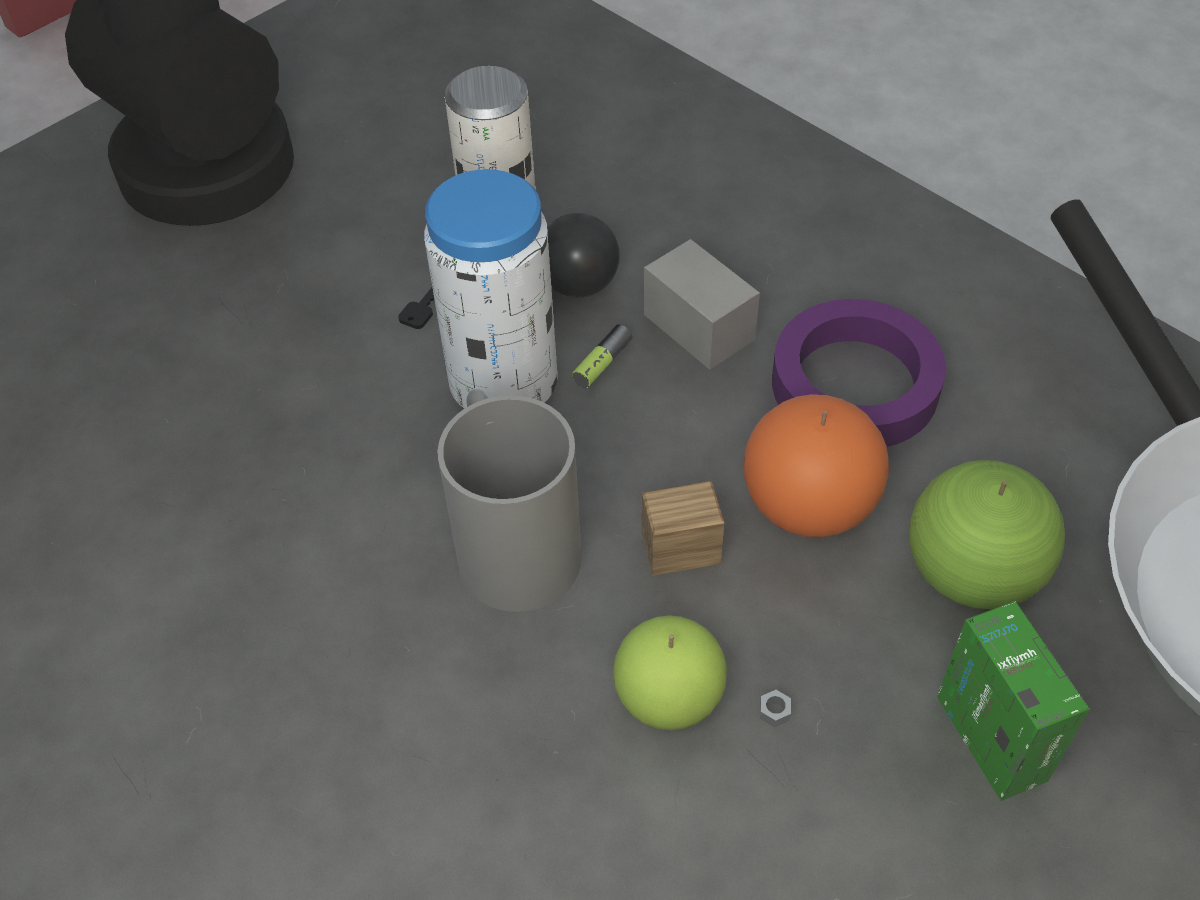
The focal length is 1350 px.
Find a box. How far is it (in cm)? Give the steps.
Pixel: (700, 303)
Opposite edges: (652, 262), (749, 343)
Size in pixels = √((749 - 652)² + (343 - 262)²) = 126 px
True size ≈ 8.3 cm
Distance from the camera = focal length × true size / size in pixels = 1350 × 8.3 / 126 = 88.9 cm
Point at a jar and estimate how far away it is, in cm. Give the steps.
Pixel: (492, 285)
Opposite edges: (433, 291), (550, 283)
Size in pixels = √((550 - 433)² + (291 - 283)²) = 117 px
True size ≈ 6.8 cm
Distance from the camera = focal length × true size / size in pixels = 1350 × 6.8 / 117 = 78.5 cm
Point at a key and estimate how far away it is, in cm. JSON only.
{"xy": [417, 312], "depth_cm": 91.6}
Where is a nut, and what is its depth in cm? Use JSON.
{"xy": [778, 700], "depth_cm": 73.0}
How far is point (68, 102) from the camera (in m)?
2.045
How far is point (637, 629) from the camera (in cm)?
71.0
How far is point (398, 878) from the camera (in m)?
0.678
